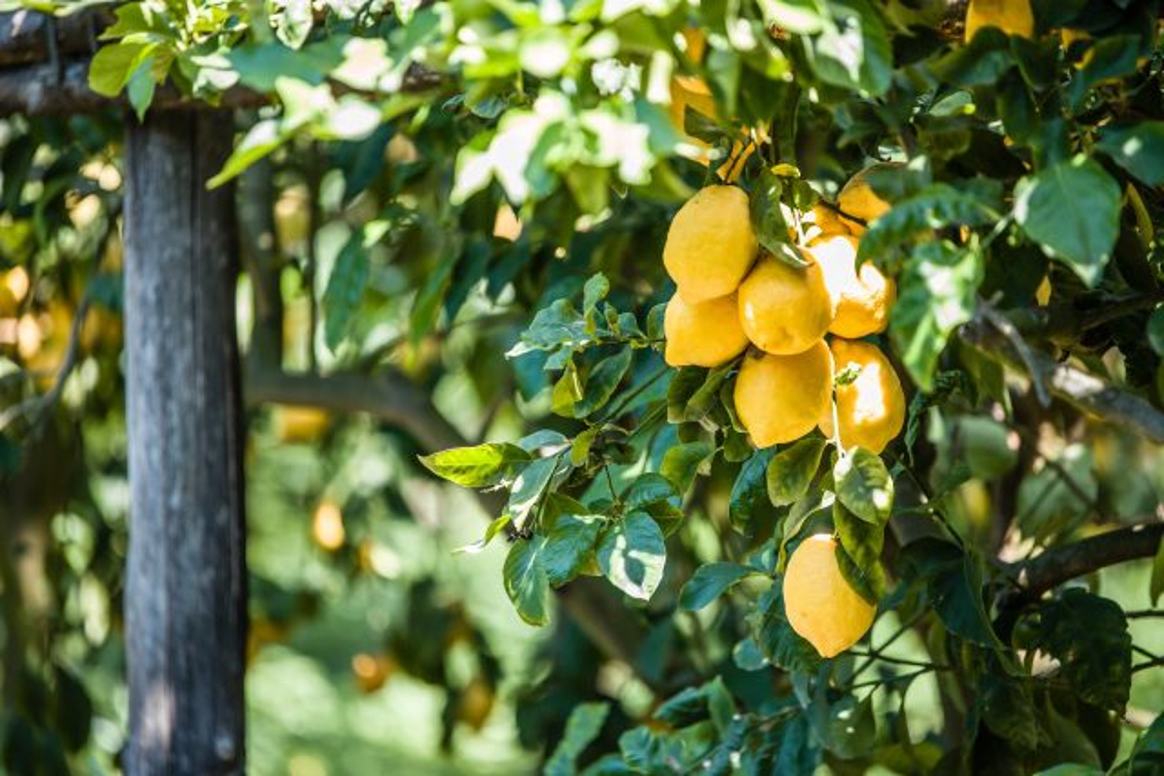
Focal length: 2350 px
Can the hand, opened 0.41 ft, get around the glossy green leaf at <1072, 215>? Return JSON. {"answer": true}
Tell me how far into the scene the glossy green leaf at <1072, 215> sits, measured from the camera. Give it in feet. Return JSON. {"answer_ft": 5}
